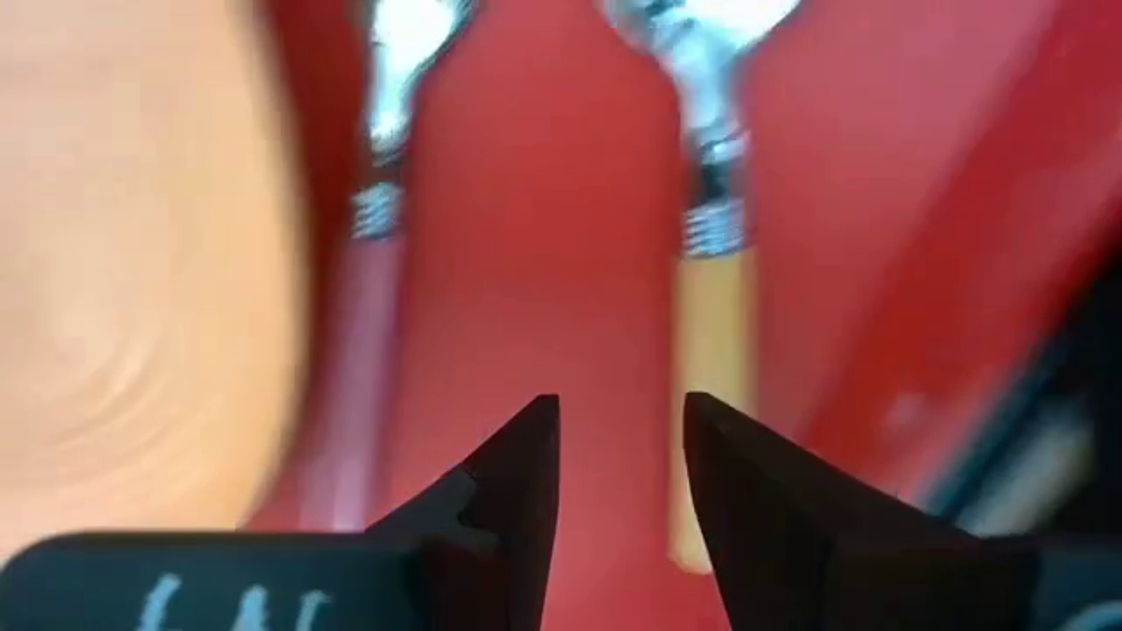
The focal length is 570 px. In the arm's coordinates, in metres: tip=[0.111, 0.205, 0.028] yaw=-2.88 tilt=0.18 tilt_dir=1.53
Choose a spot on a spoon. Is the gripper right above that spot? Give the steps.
Spoon: pixel (712, 325)
Where the gripper would land: (618, 342)
Error right in the image ~ 0.020 m
Error up in the image ~ 0.009 m
Image right, in the arm's axes = (cos(yaw), sin(yaw)) = (cos(-2.88), sin(-2.88)) = (-0.966, -0.259)
Image up, in the arm's axes = (-sin(yaw), cos(yaw)) = (0.259, -0.966)
Move = error right * image right + error up * image up = 0.020 * (-0.966, -0.259) + 0.009 * (0.259, -0.966) = (-0.017, -0.014) m
New position = tip + move = (0.111, 0.205) + (-0.017, -0.014) = (0.094, 0.191) m
Length of the move = sqrt((-0.017)**2 + (-0.014)**2) = 0.022 m
Lined up (within 0.02 m)? 0.022 >= 0.02, so no
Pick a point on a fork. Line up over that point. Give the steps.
Fork: pixel (358, 333)
Where the gripper would land: (618, 342)
Error right in the image ~ -0.059 m
Error up in the image ~ 0.003 m
Image right, in the arm's axes = (cos(yaw), sin(yaw)) = (cos(-2.88), sin(-2.88)) = (-0.966, -0.259)
Image up, in the arm's axes = (-sin(yaw), cos(yaw)) = (0.259, -0.966)
Move = error right * image right + error up * image up = -0.059 * (-0.966, -0.259) + 0.003 * (0.259, -0.966) = (0.058, 0.012) m
New position = tip + move = (0.111, 0.205) + (0.058, 0.012) = (0.169, 0.217) m
Length of the move = sqrt(0.058**2 + 0.012**2) = 0.059 m
Already lined up (within 0.02 m)? 0.059 >= 0.02, so no
